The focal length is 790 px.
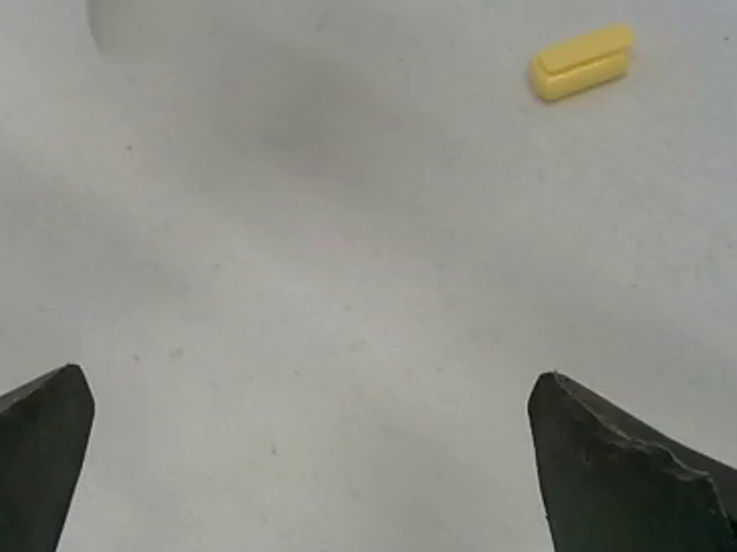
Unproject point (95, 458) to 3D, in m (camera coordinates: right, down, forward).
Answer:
(-0.117, 0.078, 0.331)

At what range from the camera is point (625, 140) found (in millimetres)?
350

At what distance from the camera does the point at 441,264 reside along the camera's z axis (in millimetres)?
340

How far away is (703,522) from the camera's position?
0.269 ft

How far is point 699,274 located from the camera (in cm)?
31.4

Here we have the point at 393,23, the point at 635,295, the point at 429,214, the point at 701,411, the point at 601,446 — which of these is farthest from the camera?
the point at 393,23

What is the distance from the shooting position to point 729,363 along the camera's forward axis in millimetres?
295

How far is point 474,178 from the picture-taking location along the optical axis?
1.171ft

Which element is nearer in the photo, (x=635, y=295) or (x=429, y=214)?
(x=635, y=295)

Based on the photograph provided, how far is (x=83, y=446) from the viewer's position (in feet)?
0.474

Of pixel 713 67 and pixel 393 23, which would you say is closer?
pixel 713 67

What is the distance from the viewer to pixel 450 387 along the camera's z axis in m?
0.314

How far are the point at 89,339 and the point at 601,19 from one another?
0.285 meters

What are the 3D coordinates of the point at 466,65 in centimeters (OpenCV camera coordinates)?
(4.7, -10.2, 38.9)

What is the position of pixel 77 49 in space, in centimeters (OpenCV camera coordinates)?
(-17.0, -13.2, 45.6)

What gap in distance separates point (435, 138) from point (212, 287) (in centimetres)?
12.5

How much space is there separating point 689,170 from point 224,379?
21.6cm

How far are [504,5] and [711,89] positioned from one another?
0.361 ft

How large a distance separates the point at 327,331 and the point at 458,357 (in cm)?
5.7

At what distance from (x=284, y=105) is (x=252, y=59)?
1.58 inches

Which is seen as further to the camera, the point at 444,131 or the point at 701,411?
the point at 444,131

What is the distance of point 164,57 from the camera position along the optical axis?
43.8cm

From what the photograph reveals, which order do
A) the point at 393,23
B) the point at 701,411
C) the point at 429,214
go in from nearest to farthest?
the point at 701,411
the point at 429,214
the point at 393,23
